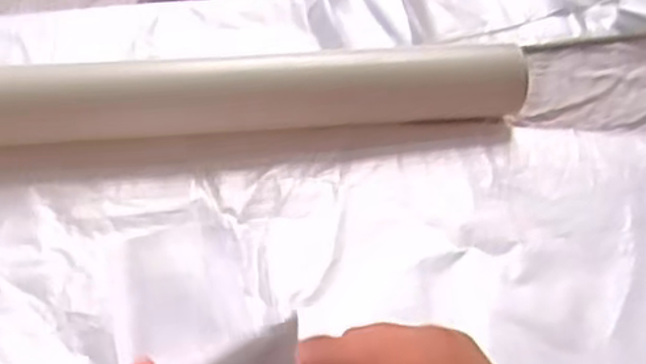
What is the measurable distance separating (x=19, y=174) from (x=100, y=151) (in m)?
0.042

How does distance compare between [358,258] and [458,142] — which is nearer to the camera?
[358,258]

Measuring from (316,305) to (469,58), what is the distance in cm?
15.4

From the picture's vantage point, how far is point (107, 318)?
0.356 meters

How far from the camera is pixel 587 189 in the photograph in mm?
432

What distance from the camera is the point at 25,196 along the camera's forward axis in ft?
1.255

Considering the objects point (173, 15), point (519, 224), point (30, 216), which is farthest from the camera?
point (173, 15)

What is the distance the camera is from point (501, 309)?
0.394 metres

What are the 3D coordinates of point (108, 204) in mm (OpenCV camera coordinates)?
(-102, 11, 390)

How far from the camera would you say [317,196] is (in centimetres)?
41.0

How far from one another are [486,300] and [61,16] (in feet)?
0.885

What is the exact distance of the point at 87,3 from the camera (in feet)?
1.524

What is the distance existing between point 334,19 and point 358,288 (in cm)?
16.3

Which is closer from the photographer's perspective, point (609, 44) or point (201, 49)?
point (201, 49)

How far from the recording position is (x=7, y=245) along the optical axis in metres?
0.367

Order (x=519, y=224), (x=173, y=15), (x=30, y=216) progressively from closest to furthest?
(x=30, y=216)
(x=519, y=224)
(x=173, y=15)

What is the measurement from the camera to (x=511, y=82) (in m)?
0.437

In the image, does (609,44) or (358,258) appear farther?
(609,44)

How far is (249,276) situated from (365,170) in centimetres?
8.4

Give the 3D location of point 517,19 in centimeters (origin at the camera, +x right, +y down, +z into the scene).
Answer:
(11.3, -9.6, 49.6)

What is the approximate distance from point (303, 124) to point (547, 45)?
159 millimetres

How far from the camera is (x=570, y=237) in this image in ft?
1.372

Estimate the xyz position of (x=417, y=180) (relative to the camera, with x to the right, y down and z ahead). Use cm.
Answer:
(4.7, -0.1, 42.3)
